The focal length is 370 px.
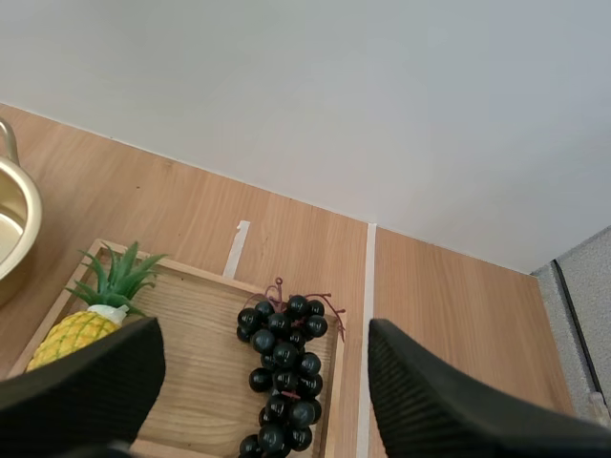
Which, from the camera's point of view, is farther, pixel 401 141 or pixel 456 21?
pixel 401 141

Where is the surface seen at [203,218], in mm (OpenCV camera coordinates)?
(-122, -17, 434)

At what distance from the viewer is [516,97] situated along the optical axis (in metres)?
0.35

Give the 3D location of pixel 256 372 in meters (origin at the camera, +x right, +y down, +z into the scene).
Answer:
(-0.046, 0.125, 0.329)

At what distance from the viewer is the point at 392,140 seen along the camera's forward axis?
40.3cm

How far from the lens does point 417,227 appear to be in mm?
507

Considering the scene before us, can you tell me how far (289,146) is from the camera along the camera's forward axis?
430 millimetres

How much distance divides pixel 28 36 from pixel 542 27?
1.567 feet

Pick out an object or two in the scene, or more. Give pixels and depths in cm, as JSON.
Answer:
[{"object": "yellow pineapple", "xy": [94, 315], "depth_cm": 28.5}]

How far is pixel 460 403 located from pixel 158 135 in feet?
1.50

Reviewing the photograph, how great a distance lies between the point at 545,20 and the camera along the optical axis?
29.2 centimetres

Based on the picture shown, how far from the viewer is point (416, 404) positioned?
0.253ft

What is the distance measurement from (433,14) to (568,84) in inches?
5.58

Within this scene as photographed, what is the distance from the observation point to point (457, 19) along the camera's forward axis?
0.989ft

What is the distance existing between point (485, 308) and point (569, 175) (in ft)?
0.63

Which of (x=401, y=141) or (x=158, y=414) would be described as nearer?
(x=158, y=414)

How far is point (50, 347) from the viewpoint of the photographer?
26.2 cm

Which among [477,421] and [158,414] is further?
[158,414]
